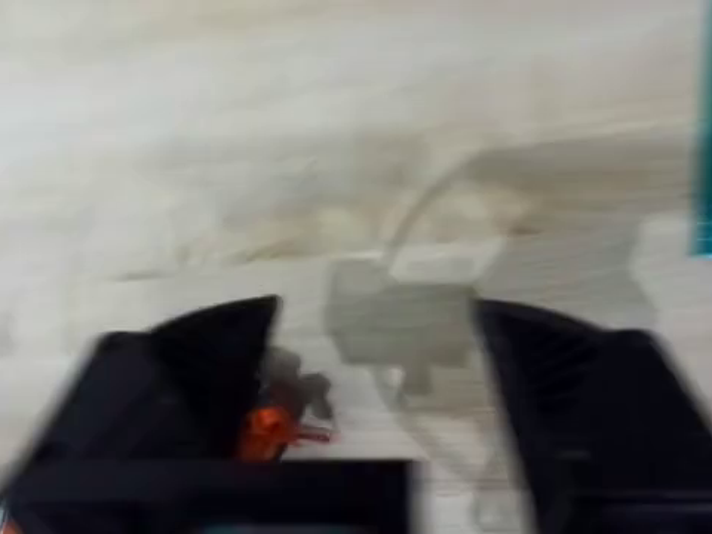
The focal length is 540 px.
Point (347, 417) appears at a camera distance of 12.4 in.
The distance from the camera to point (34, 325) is 14.2 in.
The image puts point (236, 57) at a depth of 12.5 in.
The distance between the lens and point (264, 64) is 12.4 in.
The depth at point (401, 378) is 12.1 in.
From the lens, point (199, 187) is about 12.9 in away.
